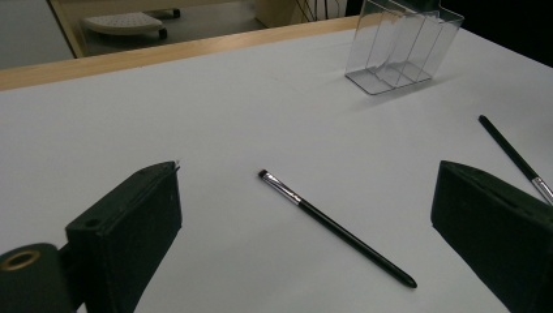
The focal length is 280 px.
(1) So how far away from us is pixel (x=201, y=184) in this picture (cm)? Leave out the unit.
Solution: 24.6
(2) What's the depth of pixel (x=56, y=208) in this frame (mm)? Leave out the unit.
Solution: 219
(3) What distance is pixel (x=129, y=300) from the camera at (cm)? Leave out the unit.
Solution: 6.5
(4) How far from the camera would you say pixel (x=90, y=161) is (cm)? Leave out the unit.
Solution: 25.5
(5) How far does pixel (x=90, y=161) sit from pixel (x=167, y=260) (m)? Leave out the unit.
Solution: 0.129
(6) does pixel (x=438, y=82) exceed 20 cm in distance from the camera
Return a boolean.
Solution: True
